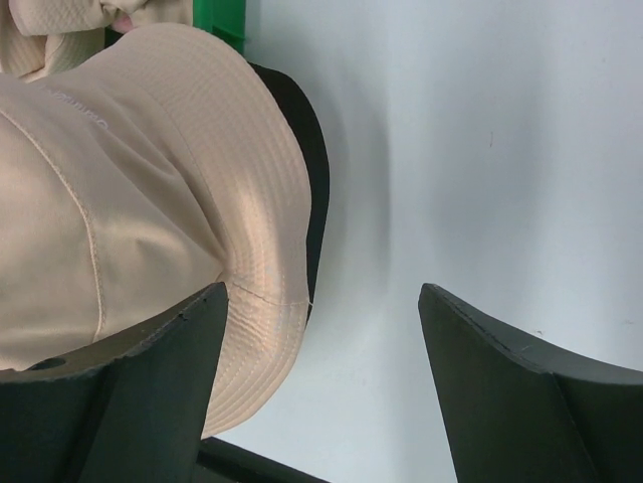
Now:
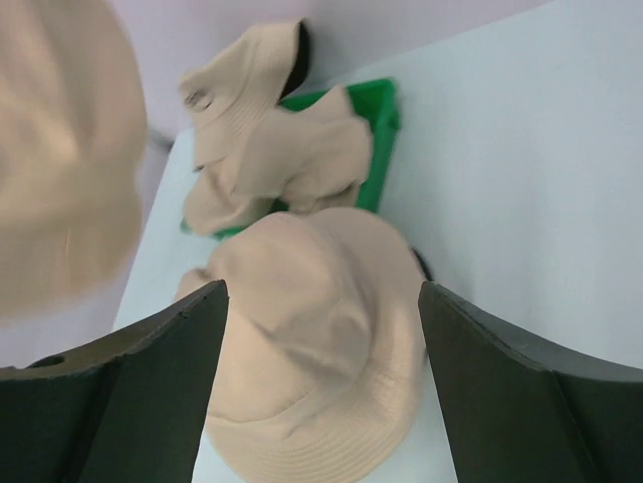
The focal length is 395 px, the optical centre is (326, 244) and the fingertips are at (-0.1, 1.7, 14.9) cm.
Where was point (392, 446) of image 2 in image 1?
[275, 382]
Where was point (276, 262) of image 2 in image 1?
out of view
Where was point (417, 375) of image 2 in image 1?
[293, 286]
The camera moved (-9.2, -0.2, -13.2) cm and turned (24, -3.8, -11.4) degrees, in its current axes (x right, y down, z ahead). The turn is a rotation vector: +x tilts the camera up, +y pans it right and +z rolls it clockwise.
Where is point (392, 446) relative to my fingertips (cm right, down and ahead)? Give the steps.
Same point in image 1: (275, 382)
Lens distortion: small
With the camera's turn undone = (275, 382) rotated by (-24, 3.8, 11.4) degrees = (238, 595)
Disparity in x = 238 − 392 = -154 px
Pixels from centre = 238 − 326 = -88 px
Depth = (focal length × move right − pixels from centre × move ahead) / disparity = (395 × (-9.2) − (-88) × (-13.2)) / (-154) = (-3634 − 1161.6) / (-154) = -4795.6 / (-154) = 31.1 cm
Right of the camera ≈ 5.3 cm
Down from the camera ≈ 16.1 cm
From the fingertips = (right, down, depth) − fingertips = (5.3, 16.1, 31.1) − (-0.1, 1.7, 14.9) = (5.4, 14.4, 16.2) cm
Is that point where the fingertips would close? no
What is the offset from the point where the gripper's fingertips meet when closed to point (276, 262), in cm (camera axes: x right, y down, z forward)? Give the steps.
Same point in image 1: out of view, so can't triangulate
Depth ≈ 27.8 cm
Right of the camera = (x − centre x) × depth / focal length = (276 − 326) × 27.8 / 395 = -3.5 cm
Down from the camera = (y − centre y) × depth / focal length = (262 − 244) × 27.8 / 395 = 1.3 cm
From the fingertips = (right, down, depth) − fingertips = (-3.5, 1.3, 27.8) − (-0.1, 1.7, 14.9) = (-3.4, -0.4, 12.9) cm
Is that point where the fingertips would close? no
